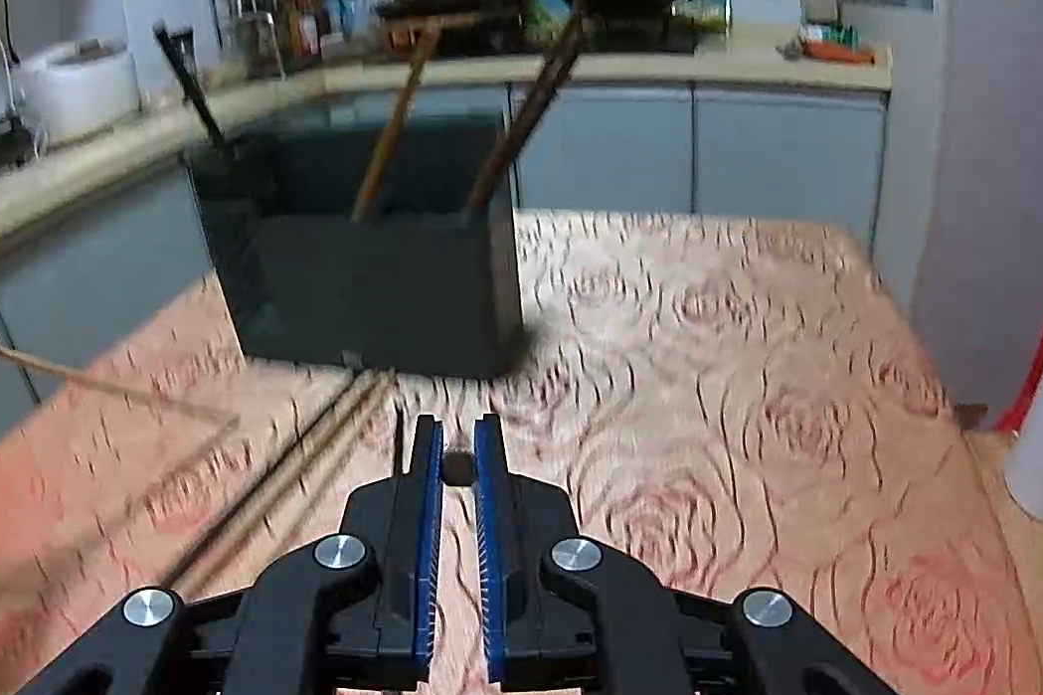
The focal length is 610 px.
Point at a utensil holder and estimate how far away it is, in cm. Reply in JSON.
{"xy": [416, 291], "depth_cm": 37.4}
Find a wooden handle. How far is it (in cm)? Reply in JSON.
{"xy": [383, 156], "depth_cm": 32.5}
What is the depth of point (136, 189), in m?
0.89
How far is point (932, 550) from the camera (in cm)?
20.9
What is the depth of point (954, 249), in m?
0.71
